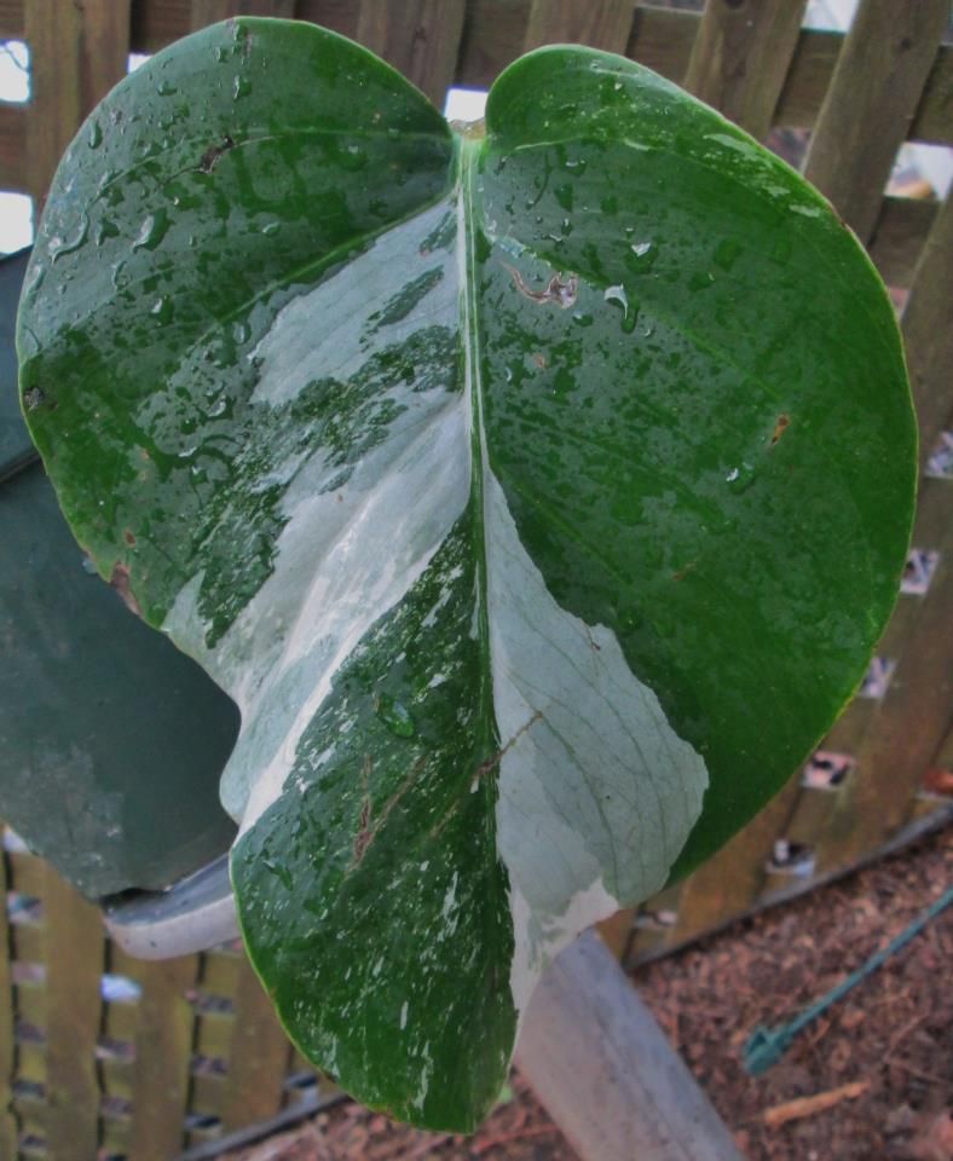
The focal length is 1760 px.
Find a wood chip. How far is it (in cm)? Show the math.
Pixel: (813, 1103)
Edge pixels: (763, 1120), (870, 1084)
Apparent size = sqrt((870 - 763)^2 + (1120 - 1084)^2) = 113 px
Real size: about 6.2 cm
Distance = focal length * real size / apparent size = 1760 * 6.2 / 113 = 96.6 cm
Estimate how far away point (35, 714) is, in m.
0.56
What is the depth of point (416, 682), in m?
0.46
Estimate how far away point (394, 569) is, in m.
0.47
